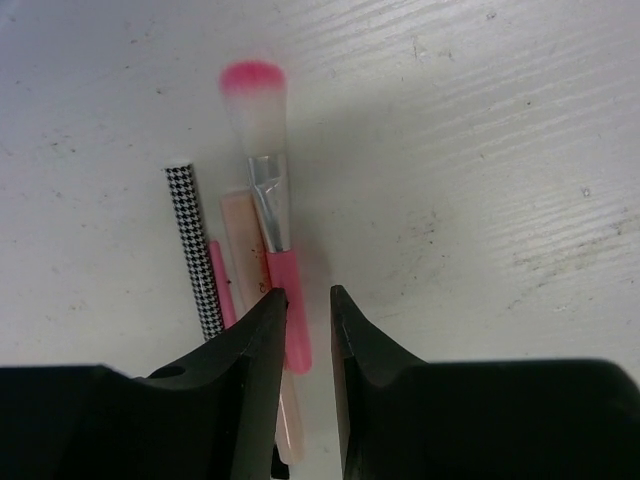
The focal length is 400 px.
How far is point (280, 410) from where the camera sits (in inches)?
7.22

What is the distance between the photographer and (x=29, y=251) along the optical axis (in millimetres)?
174

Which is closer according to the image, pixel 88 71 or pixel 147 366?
pixel 88 71

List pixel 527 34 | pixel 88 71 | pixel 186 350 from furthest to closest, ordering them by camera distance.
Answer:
pixel 186 350
pixel 88 71
pixel 527 34

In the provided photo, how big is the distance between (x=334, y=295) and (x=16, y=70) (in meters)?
0.143

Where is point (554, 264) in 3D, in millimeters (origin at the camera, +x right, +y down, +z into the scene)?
(85, 8, 143)

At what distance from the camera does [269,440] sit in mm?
114

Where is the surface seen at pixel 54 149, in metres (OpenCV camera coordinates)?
(-0.105, -0.037, 0.154)

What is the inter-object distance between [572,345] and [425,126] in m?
0.105

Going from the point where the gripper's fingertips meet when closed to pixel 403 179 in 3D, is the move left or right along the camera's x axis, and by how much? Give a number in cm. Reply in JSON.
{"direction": "right", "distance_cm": 3.4}

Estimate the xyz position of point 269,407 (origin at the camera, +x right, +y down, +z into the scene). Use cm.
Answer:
(-1.5, 4.7, 11.3)

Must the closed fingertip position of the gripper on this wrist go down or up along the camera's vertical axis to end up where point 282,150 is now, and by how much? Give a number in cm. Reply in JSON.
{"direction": "up", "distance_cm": 5.2}

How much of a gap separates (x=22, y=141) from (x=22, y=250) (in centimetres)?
5.0

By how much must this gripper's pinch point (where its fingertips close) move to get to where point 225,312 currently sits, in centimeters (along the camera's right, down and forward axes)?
(-3.6, 1.0, 1.9)

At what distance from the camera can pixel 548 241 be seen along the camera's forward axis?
0.461 feet

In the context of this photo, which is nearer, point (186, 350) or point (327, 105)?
point (327, 105)

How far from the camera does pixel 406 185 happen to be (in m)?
0.140

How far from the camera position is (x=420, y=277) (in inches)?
6.01

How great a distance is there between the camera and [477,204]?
139mm

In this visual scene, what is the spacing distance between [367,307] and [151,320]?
98mm

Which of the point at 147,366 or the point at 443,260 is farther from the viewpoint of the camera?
the point at 147,366

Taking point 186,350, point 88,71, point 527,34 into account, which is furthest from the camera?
point 186,350

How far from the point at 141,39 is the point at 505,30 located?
0.389 ft

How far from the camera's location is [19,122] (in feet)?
0.498

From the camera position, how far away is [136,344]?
0.610 feet

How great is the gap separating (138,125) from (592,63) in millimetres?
153

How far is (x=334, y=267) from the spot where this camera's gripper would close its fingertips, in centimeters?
1.6
